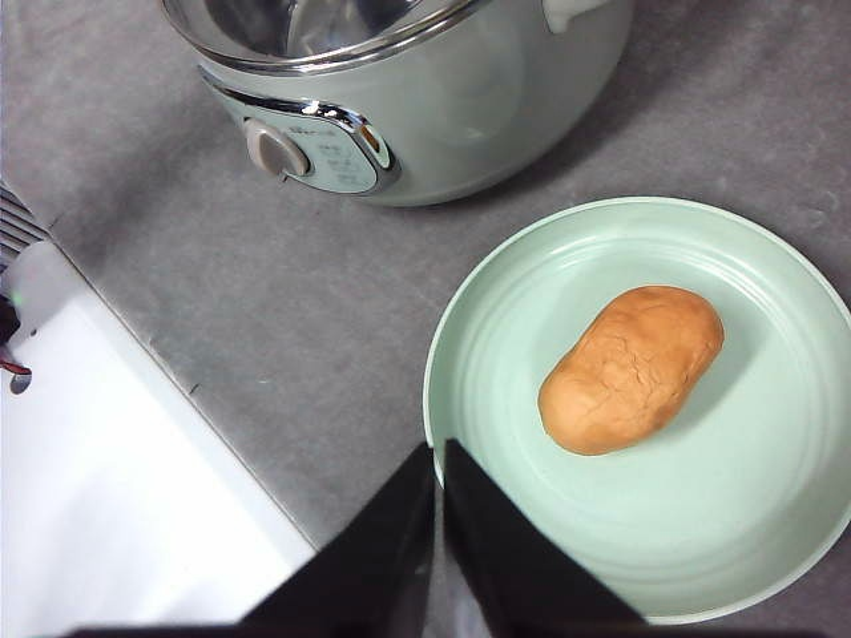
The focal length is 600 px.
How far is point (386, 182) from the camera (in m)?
0.323
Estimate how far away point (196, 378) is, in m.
0.393
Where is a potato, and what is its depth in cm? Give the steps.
Pixel: (633, 366)
Opposite edges: (566, 448), (696, 293)
Apparent size = √((696 - 566)² + (448 - 293)²) = 202 px
Physical size ≈ 8.8 cm
Depth = focal length × physical size / apparent size = 600 × 8.8 / 202 = 26.1 cm
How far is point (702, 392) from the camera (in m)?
0.291
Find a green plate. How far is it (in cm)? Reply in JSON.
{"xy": [701, 519], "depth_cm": 27.2}
